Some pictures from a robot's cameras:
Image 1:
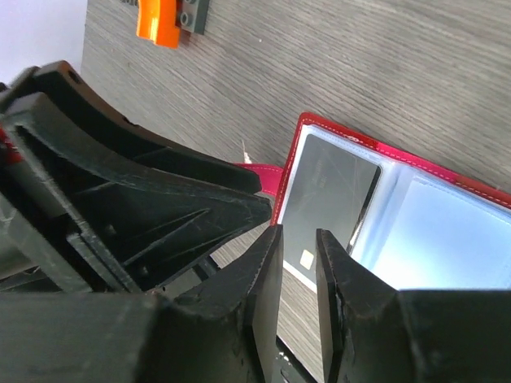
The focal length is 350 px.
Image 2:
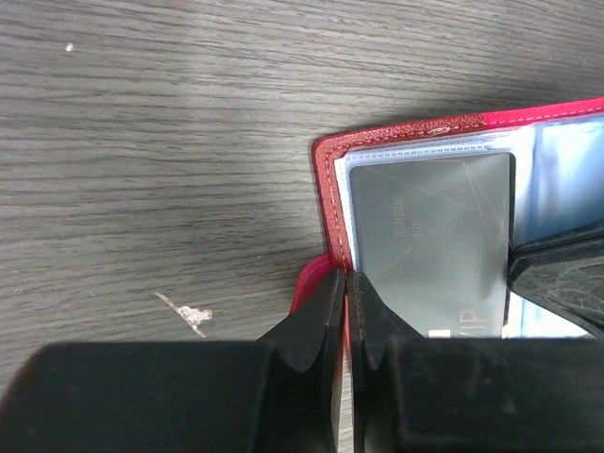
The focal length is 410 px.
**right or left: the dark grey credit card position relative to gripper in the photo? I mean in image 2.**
right

